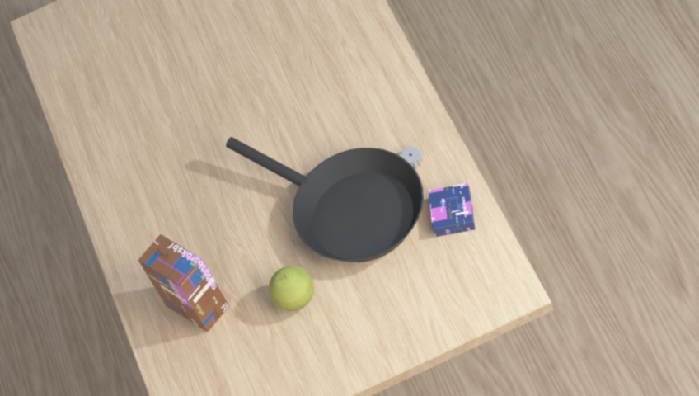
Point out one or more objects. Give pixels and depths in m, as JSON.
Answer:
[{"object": "gear", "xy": [412, 156], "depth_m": 3.467}, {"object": "pan", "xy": [350, 201], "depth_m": 3.462}]

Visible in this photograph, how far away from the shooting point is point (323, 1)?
3739 mm

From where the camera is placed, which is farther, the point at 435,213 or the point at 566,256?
the point at 566,256

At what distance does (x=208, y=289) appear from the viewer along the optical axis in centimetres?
332.4

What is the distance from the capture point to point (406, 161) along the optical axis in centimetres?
343.1

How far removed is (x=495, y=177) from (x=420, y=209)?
3.635 feet

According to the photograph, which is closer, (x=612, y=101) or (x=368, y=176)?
(x=368, y=176)

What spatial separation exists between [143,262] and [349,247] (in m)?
0.375

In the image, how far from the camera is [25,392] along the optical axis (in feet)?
14.529

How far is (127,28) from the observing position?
3.817 meters

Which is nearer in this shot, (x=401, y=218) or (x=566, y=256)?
(x=401, y=218)

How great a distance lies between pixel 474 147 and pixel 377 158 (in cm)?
107.4

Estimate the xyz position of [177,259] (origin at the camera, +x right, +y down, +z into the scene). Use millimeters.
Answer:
(-295, 105, 3282)

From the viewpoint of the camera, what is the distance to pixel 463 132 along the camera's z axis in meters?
4.544

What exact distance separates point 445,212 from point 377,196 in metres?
0.146

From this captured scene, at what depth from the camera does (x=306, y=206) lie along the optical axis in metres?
3.457

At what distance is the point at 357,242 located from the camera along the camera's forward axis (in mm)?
3411

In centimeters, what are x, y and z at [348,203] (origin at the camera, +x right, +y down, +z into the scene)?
(-0.2, 1.0, 346.1)
